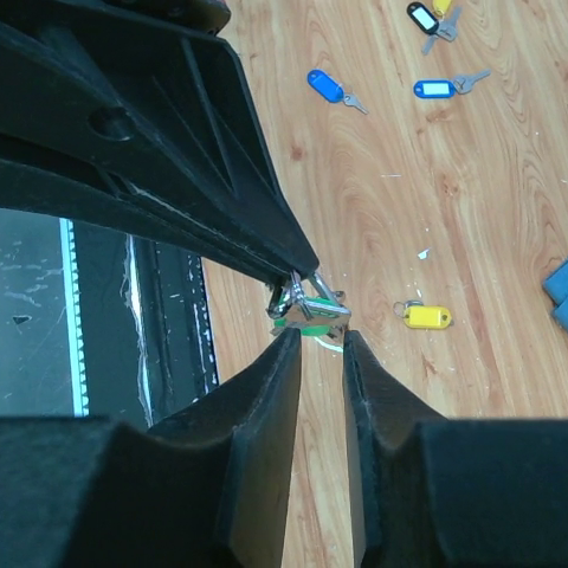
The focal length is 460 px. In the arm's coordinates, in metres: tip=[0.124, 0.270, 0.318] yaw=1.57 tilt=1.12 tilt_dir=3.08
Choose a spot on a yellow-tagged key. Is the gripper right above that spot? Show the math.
Yellow-tagged key: at (419, 316)
Where the gripper would land: (296, 380)
Offset right in the image ≈ 0.121 m
Offset up in the image ≈ 0.063 m
Image right, in the arm's axes = (cos(yaw), sin(yaw)) = (cos(1.57), sin(1.57)) = (0.001, 1.000)
Image up, in the arm's axes = (-sin(yaw), cos(yaw)) = (-1.000, 0.001)
Move = offset right * image right + offset up * image up = 0.121 * (0.001, 1.000) + 0.063 * (-1.000, 0.001) = (-0.063, 0.121) m
New position = tip + move = (0.124, 0.270) + (-0.063, 0.121) = (0.061, 0.391) m
Distance to move = sqrt((-0.063)^2 + 0.121^2) = 0.136 m
Lined up (within 0.02 m)? 0.136 >= 0.02, so no
